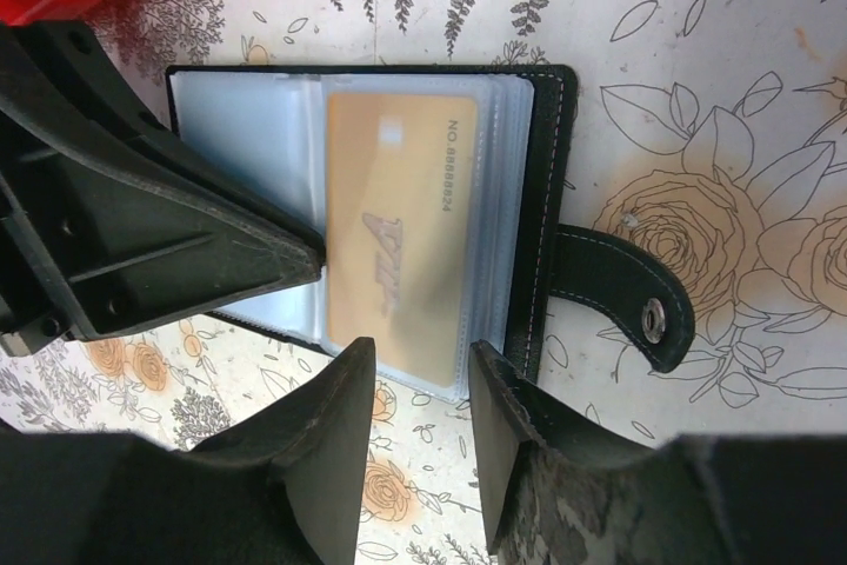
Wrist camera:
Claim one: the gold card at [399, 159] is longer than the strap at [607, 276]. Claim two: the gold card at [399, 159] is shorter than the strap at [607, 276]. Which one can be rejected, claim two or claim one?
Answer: claim two
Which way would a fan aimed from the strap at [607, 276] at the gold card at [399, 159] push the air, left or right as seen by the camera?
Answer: left
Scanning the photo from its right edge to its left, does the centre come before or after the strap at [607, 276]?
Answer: after
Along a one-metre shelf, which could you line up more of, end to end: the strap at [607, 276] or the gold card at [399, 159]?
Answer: the strap
